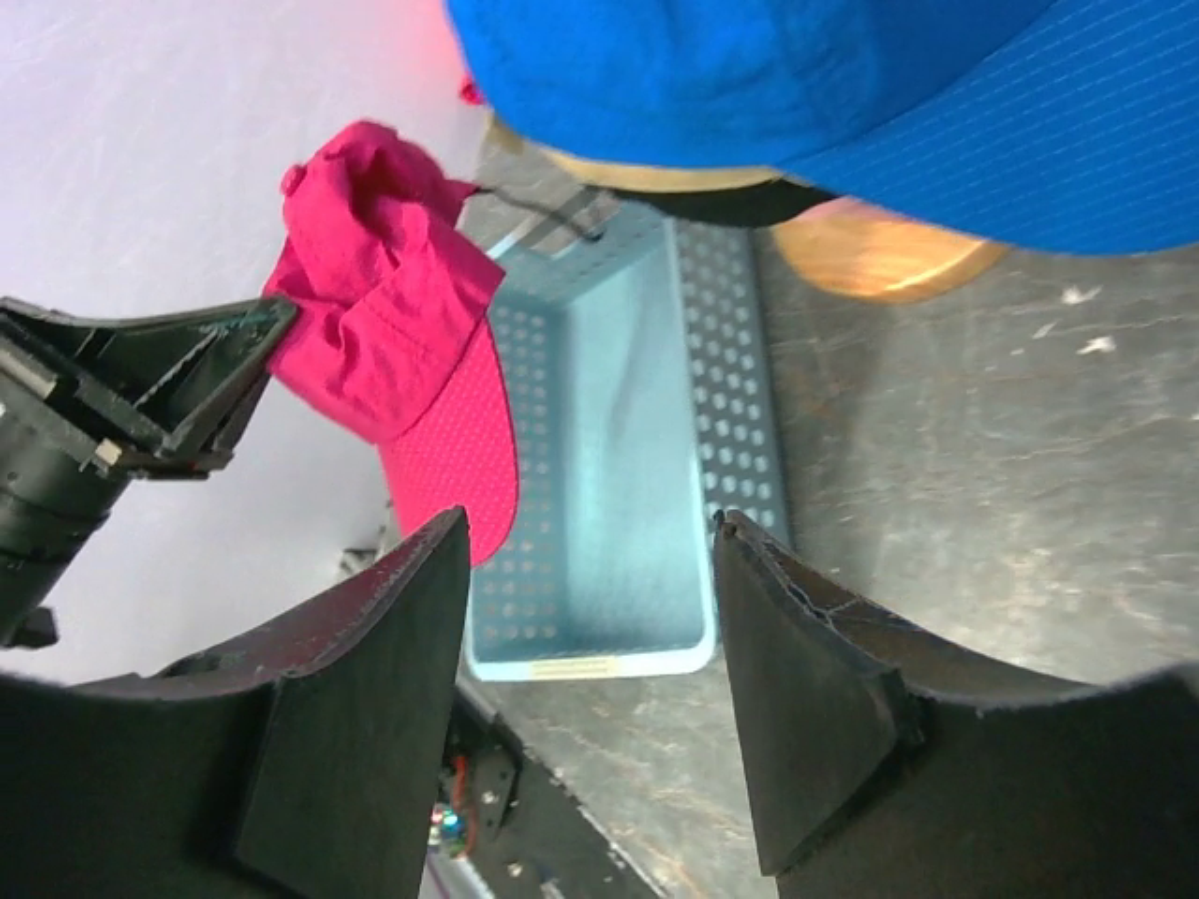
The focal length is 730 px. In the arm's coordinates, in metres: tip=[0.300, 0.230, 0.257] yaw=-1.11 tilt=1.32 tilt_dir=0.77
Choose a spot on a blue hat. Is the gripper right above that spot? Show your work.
Blue hat: at (1031, 122)
Going straight down, the gripper lands at: (1032, 601)
Gap right in the image ≈ 0.068 m
Gap up in the image ≈ 0.114 m
Image right, in the arm's axes = (cos(yaw), sin(yaw)) = (cos(-1.11), sin(-1.11)) = (0.445, -0.896)
Image up, in the arm's axes = (-sin(yaw), cos(yaw)) = (0.896, 0.445)
Move = gap right · image right + gap up · image up = 0.068 · (0.445, -0.896) + 0.114 · (0.896, 0.445) = (0.132, -0.010) m
Goal = tip + move = (0.300, 0.230) + (0.132, -0.010) = (0.432, 0.220) m
Distance to move = √(0.132² + (-0.010)²) = 0.132 m
Lined up (within 0.02 m)? 0.132 ≥ 0.02, so no
